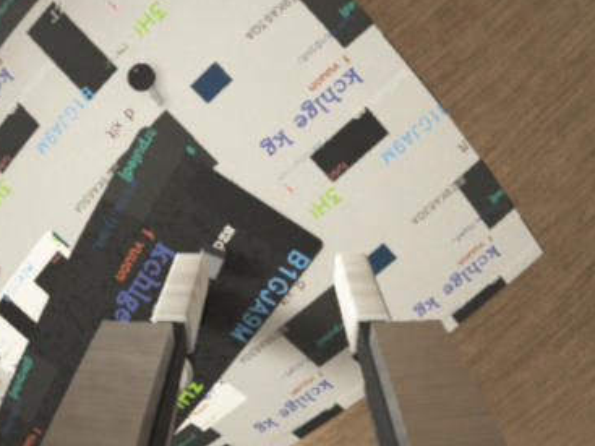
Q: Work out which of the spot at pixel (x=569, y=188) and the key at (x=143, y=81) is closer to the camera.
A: The key at (x=143, y=81).
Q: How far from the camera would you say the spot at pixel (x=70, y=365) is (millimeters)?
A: 529 millimeters.
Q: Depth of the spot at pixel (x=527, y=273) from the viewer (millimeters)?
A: 1374 millimeters.
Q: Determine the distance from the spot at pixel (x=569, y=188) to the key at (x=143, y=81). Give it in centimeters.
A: 128.2 centimeters.
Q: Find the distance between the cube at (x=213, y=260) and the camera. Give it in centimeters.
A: 46.7 centimeters.
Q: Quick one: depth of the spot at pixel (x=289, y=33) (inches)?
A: 16.7 inches.
